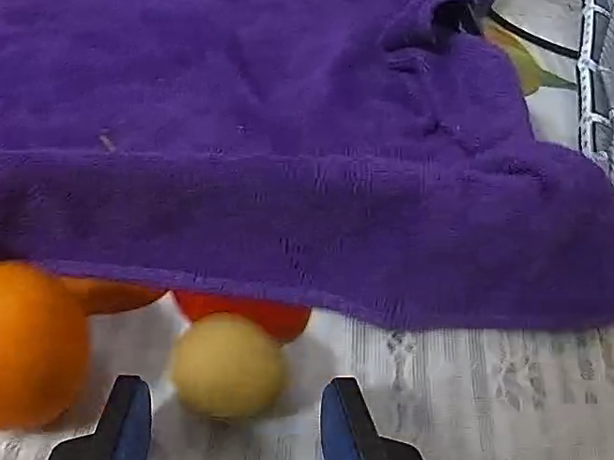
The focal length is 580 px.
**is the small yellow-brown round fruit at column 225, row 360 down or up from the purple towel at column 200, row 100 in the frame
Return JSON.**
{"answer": "down"}

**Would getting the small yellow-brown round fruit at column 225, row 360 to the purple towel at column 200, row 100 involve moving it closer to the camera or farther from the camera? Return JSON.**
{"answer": "farther"}

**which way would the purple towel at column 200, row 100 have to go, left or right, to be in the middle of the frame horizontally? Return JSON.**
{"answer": "right"}

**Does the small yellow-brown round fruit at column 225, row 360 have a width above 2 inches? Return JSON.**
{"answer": false}

